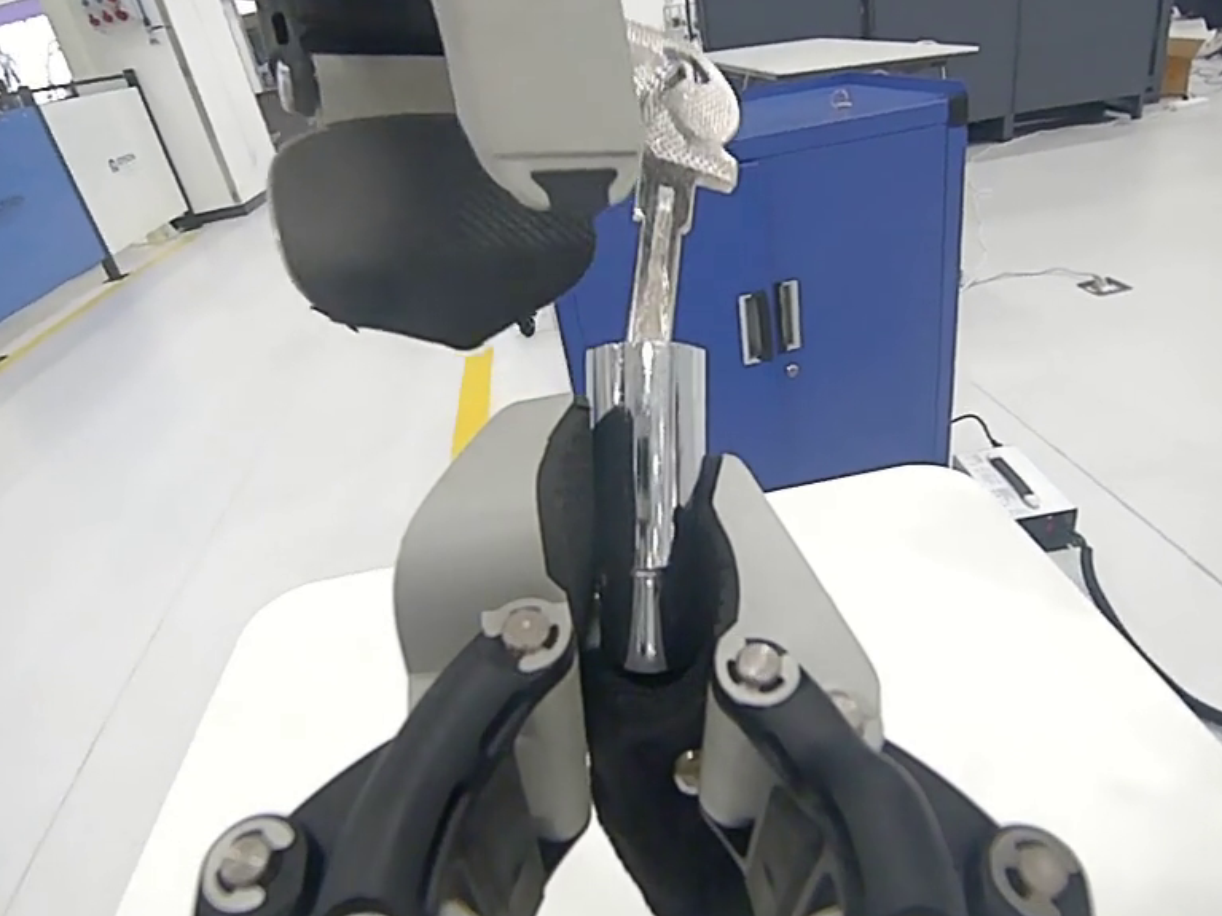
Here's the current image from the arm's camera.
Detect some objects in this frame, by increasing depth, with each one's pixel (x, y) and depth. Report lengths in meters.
1. blue metal cabinet: [819, 293]; 1.156 m
2. white power adapter box: [1006, 473]; 1.517 m

